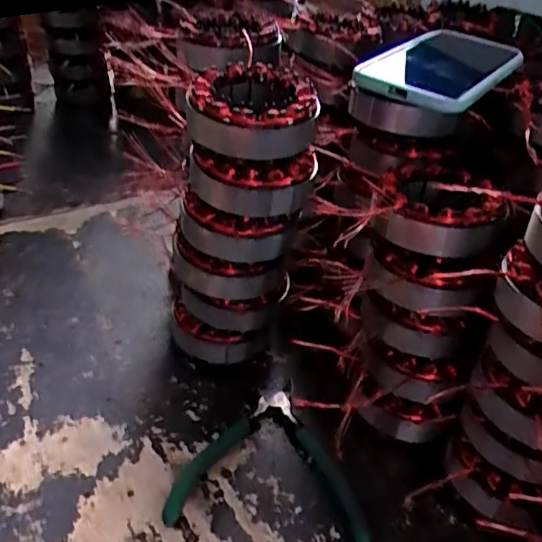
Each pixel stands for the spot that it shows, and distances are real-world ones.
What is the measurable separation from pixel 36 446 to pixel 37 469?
0.019 m

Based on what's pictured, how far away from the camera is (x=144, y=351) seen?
0.500m

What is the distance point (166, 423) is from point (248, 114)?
23.6cm

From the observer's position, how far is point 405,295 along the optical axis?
369mm

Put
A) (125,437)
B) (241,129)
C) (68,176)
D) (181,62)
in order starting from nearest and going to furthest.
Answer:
(241,129) < (125,437) < (181,62) < (68,176)

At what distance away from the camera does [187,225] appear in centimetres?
41.6

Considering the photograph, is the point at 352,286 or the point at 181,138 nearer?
the point at 352,286

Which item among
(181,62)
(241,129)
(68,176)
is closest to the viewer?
(241,129)

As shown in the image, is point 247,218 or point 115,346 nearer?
point 247,218

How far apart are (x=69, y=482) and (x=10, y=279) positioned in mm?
248

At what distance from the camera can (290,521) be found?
1.251 ft

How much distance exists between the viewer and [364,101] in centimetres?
42.1

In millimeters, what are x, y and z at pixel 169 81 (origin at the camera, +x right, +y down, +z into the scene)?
(-78, -146, 442)

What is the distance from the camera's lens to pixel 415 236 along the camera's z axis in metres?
0.371

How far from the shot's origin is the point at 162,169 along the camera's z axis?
1.696 ft

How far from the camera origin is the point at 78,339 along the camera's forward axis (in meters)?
0.501

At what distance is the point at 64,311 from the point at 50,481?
179 mm

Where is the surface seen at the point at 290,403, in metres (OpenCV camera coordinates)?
(0.015, 0.105, 0.453)

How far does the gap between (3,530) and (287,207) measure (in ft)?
0.886

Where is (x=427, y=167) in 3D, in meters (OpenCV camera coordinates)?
(0.112, -0.074, 0.414)

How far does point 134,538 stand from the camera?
0.359 m

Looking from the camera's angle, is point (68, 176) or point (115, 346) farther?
point (68, 176)

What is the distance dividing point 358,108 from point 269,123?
10.4cm
